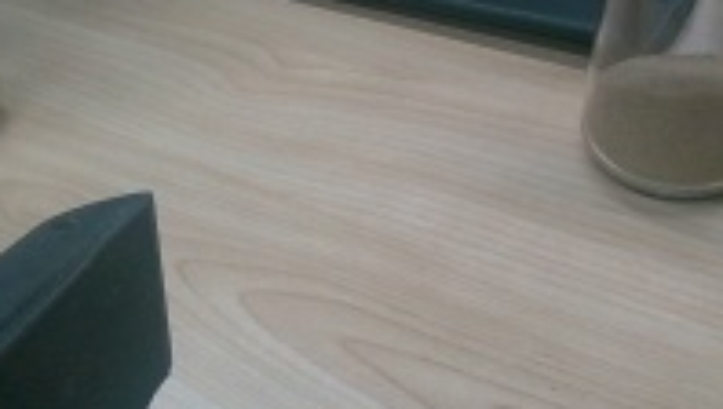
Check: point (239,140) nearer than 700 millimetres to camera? Yes.
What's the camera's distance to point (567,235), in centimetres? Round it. 27 centimetres.
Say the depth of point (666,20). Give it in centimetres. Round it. 23 centimetres.
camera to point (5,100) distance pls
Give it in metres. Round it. 0.38 metres.
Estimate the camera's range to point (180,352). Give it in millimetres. 245 millimetres.
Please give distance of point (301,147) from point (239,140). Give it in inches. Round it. 1 inch.
